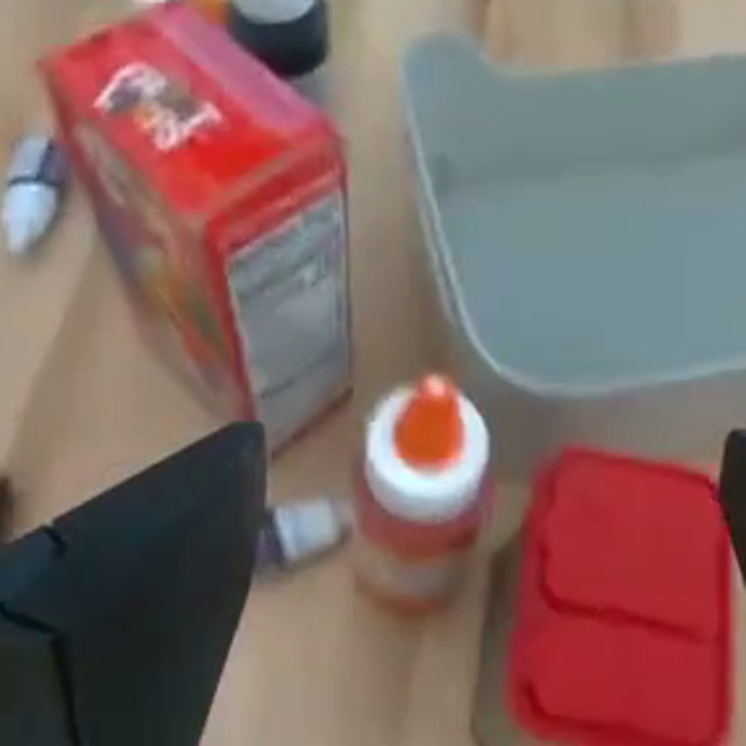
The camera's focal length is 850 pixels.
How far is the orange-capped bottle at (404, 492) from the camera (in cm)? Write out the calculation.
Real span ≈ 2.9 cm
Edges: (356, 489), (484, 497)
Span in pixels = √((484 - 356)² + (497 - 489)²) = 128 px
Depth = focal length · real span / span in pixels = 850 · 2.9 / 128 = 19.3 cm
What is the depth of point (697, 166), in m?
0.36
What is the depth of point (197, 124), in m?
0.19
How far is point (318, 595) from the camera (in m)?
0.26
